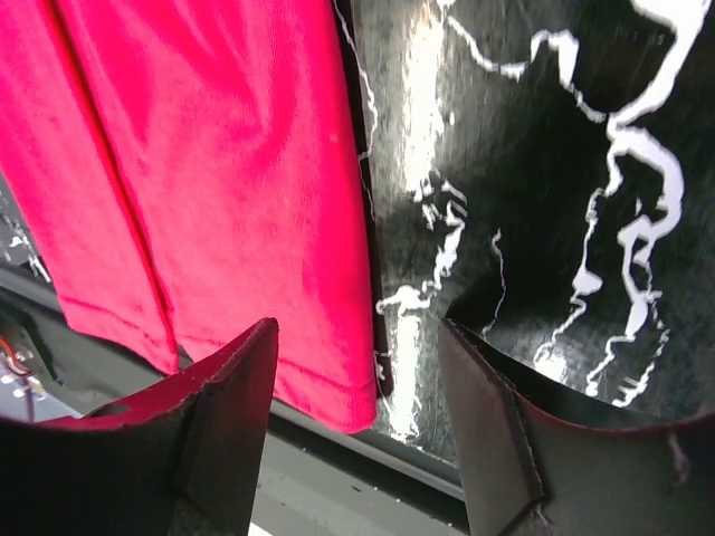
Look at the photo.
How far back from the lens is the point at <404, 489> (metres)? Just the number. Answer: 0.218
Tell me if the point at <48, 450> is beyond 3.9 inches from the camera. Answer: Nope
